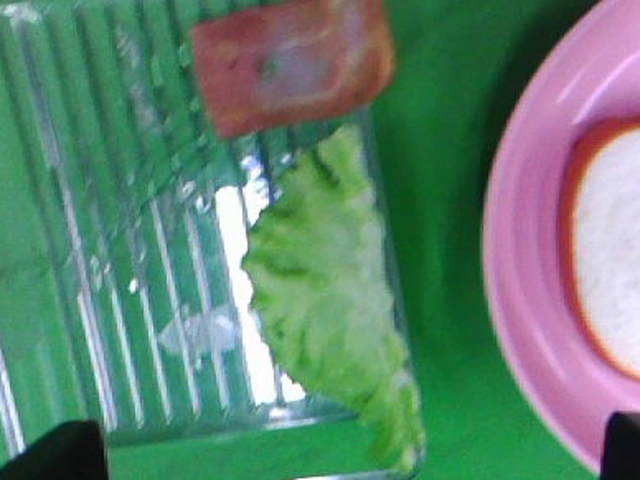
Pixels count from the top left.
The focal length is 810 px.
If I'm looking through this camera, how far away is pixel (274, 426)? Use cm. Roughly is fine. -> Approximately 31 centimetres
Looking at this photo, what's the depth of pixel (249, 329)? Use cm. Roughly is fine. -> Approximately 30 centimetres
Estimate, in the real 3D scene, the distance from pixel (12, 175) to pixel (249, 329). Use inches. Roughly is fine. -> Approximately 4 inches
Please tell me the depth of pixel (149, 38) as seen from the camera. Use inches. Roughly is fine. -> Approximately 12 inches
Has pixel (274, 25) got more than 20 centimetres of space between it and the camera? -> Yes
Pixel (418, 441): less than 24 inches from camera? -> Yes
